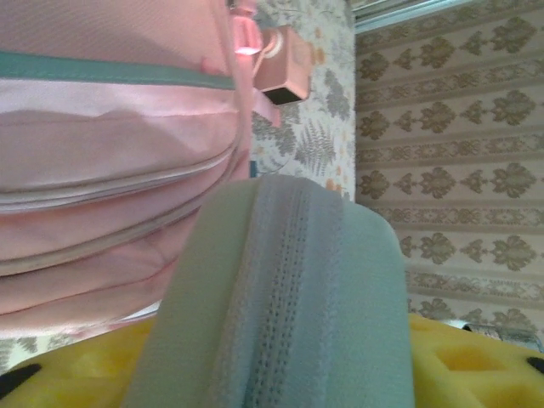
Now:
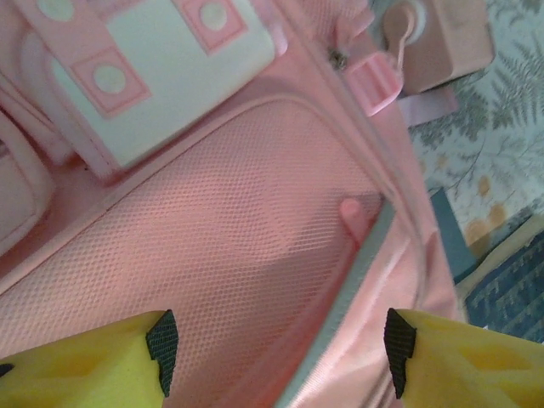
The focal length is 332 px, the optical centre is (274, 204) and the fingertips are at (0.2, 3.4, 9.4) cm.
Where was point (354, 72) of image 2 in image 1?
[237, 20]
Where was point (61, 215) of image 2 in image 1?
out of view
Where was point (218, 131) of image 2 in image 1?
out of view
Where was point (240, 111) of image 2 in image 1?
out of view
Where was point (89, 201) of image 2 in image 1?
out of view
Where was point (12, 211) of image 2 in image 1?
out of view
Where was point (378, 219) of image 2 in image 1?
[221, 78]
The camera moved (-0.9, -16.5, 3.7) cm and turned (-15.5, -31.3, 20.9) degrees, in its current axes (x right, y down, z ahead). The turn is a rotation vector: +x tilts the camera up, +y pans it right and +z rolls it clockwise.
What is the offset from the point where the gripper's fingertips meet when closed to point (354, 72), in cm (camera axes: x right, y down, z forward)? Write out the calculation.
Same point in image 1: (237, 20)
Lens distortion: small
Corrected for the turn = (237, 20) rotated by (15.5, 31.3, -20.9) degrees = (333, -134)
Parallax in y = -134 - 72 = -206 px
Pixels from centre = -134 - 204 = -338 px
Depth = (focal length × move down - pixels from centre × move ahead) / parallax = (332 × (-16.5) - (-338) × 3.7) / (-206) = (-5478 - (-1250.6)) / (-206) = -4227.4 / (-206) = 20.5 cm
Right of the camera = (x - centre x) × depth / focal length = (354 - 274) × 20.5 / 332 = 4.9 cm
Down from the camera = (y - centre y) × depth / focal length = (72 - 204) × 20.5 / 332 = -8.2 cm
From the fingertips = (right, down, depth) - fingertips = (4.9, -8.2, 20.5) - (0.2, 3.4, 9.4) = (4.7, -11.6, 11.1) cm
Would the fingertips close on that exact spot? no
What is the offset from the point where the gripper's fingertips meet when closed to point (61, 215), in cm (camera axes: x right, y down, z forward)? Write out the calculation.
Same point in image 1: out of view, so can't triangulate
Estimated depth ≈ 14.0 cm
Right of the camera = (x - centre x) × depth / focal length = (61 - 274) × 14.0 / 332 = -9.0 cm
Down from the camera = (y - centre y) × depth / focal length = (215 - 204) × 14.0 / 332 = 0.5 cm
From the fingertips = (right, down, depth) - fingertips = (-9.0, 0.5, 14.0) - (0.2, 3.4, 9.4) = (-9.2, -2.9, 4.6) cm
Would the fingertips close on that exact spot? no
